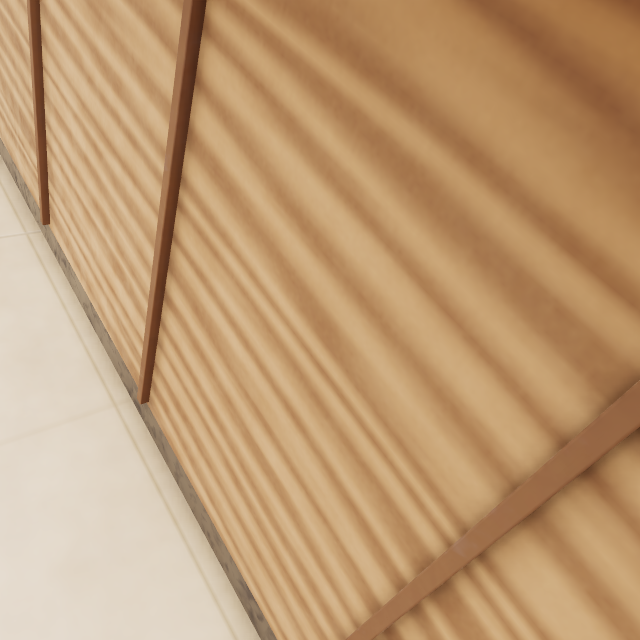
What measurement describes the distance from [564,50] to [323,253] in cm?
23.6

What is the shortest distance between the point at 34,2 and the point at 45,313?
546 millimetres

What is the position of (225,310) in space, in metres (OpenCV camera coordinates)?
(-0.108, -0.011, 0.627)

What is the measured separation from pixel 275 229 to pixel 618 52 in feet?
1.028

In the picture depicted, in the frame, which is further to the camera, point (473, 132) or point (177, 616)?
point (177, 616)

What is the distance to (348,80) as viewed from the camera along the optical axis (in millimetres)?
390

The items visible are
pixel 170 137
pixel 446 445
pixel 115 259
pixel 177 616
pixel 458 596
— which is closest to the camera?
pixel 446 445

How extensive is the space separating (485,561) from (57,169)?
970 mm

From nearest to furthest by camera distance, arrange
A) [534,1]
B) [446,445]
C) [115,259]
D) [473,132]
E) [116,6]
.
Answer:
[534,1] → [473,132] → [446,445] → [116,6] → [115,259]

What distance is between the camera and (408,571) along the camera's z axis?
47.9cm

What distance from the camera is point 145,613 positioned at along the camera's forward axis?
2.582ft

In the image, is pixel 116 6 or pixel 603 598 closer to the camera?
pixel 603 598

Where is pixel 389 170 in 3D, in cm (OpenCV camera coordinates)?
(4.8, -10.4, 38.1)

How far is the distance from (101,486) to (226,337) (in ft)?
1.411

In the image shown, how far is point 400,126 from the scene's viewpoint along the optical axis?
1.194 feet

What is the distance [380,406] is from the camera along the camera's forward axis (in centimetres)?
45.3

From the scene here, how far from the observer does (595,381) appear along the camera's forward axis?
30.2 cm

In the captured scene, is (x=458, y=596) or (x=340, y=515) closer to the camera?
(x=458, y=596)

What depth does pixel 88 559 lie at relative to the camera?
81.3 cm

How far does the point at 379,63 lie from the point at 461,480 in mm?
297

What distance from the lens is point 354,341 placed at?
18.04 inches

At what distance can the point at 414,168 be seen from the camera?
0.364 metres

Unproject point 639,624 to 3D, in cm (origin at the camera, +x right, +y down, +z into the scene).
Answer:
(18.5, 17.6, 31.8)
